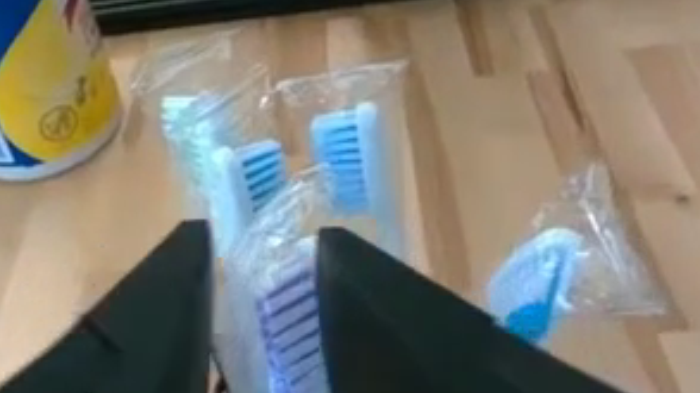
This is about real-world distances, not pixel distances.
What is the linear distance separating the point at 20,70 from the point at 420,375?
39.0 centimetres

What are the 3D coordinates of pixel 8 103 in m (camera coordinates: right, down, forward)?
(-0.196, -0.052, 0.414)

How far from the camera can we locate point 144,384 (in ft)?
0.206

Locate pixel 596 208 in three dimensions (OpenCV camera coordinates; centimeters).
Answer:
(11.8, 0.4, 41.6)

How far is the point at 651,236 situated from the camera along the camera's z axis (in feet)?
1.320

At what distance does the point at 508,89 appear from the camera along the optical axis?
19.06 inches

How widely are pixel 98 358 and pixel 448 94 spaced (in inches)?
17.16

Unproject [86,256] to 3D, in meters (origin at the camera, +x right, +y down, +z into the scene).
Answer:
(-0.146, 0.034, 0.414)

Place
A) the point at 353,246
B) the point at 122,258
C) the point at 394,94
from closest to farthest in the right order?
the point at 353,246 < the point at 122,258 < the point at 394,94

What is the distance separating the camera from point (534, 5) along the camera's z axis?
54.1 centimetres

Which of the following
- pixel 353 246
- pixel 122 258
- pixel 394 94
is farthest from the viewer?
pixel 394 94

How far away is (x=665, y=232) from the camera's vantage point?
0.403 metres

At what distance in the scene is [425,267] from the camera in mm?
397

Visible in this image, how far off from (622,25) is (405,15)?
0.134 metres

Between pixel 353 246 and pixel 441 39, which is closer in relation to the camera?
pixel 353 246

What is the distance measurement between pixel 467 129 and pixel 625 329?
144 mm

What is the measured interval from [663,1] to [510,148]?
0.558 ft

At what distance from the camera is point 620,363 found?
357mm

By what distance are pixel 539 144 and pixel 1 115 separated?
0.305 meters

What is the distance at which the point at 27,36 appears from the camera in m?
0.395

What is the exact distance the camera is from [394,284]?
0.089 m

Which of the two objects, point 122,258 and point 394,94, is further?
point 394,94
